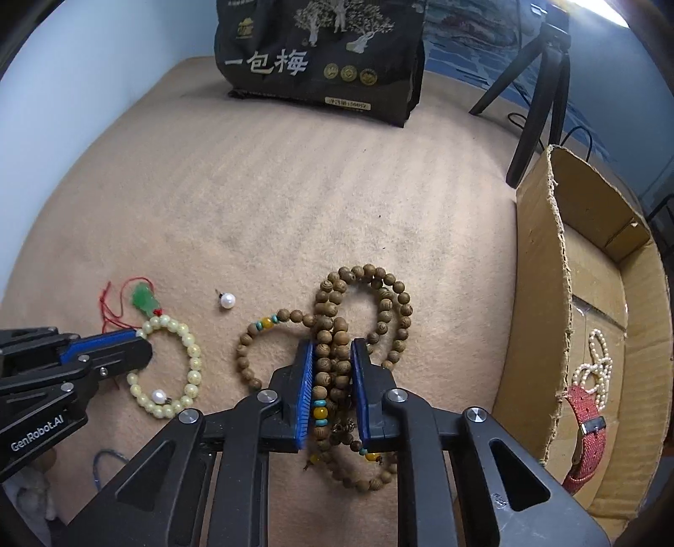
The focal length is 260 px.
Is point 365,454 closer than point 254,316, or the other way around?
point 365,454

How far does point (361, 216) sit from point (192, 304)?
119 millimetres

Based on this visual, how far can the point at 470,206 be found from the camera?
16.9 cm

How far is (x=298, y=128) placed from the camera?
0.686ft

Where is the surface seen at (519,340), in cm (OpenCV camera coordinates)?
(10.1, 3.3, 11.1)

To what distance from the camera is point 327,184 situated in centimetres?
17.6

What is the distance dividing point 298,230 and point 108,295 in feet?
0.508

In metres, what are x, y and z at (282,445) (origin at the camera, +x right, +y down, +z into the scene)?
(-0.015, 0.049, 0.065)

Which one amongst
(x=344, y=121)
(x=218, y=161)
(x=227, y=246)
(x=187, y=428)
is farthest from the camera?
(x=344, y=121)

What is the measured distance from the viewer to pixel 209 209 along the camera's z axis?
0.557 feet

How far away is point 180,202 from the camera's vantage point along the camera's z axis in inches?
6.88

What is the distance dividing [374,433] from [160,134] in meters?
0.349

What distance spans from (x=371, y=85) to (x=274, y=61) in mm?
111

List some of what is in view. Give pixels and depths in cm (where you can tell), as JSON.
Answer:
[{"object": "cardboard box", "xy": [544, 295], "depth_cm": 9.4}, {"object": "red watch strap", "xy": [588, 442]}, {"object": "wooden bead mala", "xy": [358, 320], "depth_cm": 13.4}, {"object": "pearl strand", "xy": [596, 358]}]

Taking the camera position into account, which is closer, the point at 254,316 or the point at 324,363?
the point at 324,363

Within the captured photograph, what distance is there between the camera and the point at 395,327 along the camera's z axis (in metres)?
0.132

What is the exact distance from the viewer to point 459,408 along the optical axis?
11.2cm

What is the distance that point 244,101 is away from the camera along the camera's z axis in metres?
0.242
